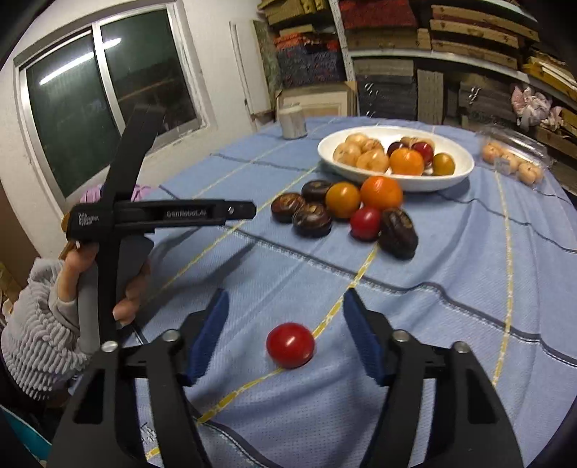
Query: I want to know how far the lone red tomato is from the camera. Measure in millimetres.
Result: 122 millimeters or so.
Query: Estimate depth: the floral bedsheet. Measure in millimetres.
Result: I don't see the floral bedsheet anywhere in the frame.
